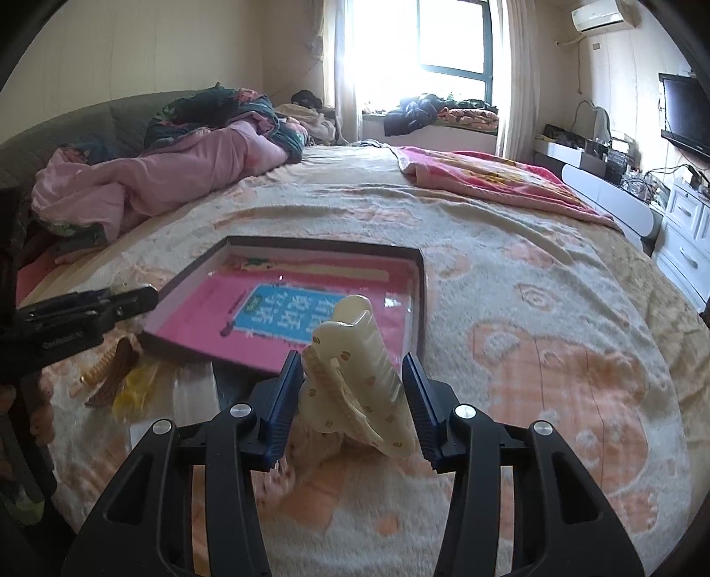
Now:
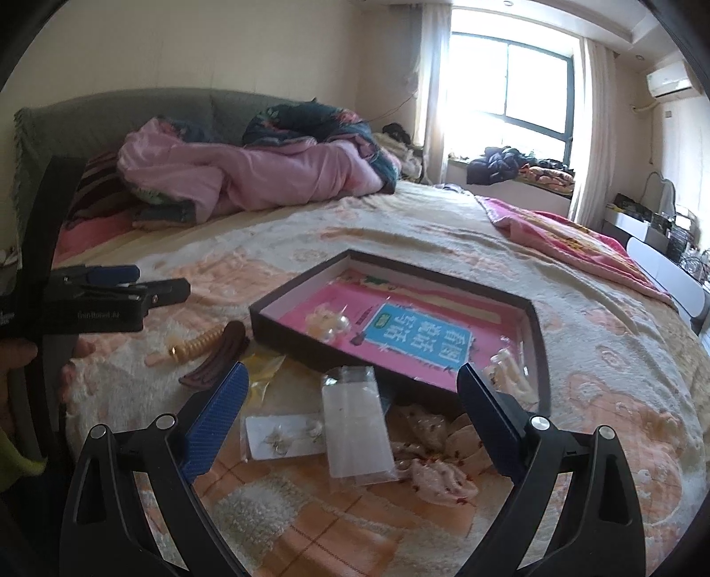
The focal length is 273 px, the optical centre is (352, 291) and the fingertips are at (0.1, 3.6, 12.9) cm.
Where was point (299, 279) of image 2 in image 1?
[175, 281]
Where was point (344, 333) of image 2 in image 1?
[215, 326]
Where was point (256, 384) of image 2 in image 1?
[136, 394]
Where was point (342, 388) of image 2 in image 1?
[184, 388]
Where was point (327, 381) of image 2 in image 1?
[175, 383]
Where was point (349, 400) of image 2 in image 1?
[188, 399]
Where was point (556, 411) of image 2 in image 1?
[453, 374]
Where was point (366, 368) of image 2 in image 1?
[206, 364]
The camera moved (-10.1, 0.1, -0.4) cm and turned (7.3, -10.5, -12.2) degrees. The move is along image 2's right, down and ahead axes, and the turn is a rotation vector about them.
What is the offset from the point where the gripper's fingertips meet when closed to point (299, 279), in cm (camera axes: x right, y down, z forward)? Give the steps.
Same point in image 1: (175, 281)
Lens distortion: too large to triangulate
Depth ≈ 34.0 cm
Right of the camera = (x - centre x) · depth / focal length = (299 - 352) · 34.0 / 273 = -6.6 cm
Down from the camera = (y - centre y) · depth / focal length = (279 - 291) · 34.0 / 273 = -1.5 cm
Offset = (right, down, depth) - fingertips = (-6.6, -1.5, 34.0) - (0.1, 3.6, 12.9) = (-6.7, -5.1, 21.1) cm
Is that point where the fingertips would close? no
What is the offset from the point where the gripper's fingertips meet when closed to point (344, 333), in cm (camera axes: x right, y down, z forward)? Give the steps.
Same point in image 1: (215, 326)
Lens distortion: too large to triangulate
Depth ≈ 28.9 cm
Right of the camera = (x - centre x) · depth / focal length = (344 - 352) · 28.9 / 273 = -0.8 cm
Down from the camera = (y - centre y) · depth / focal length = (333 - 291) · 28.9 / 273 = 4.4 cm
Offset = (right, down, depth) - fingertips = (-0.8, 4.4, 28.9) - (0.1, 3.6, 12.9) = (-0.9, 0.8, 16.0) cm
Is that point where the fingertips would close? no
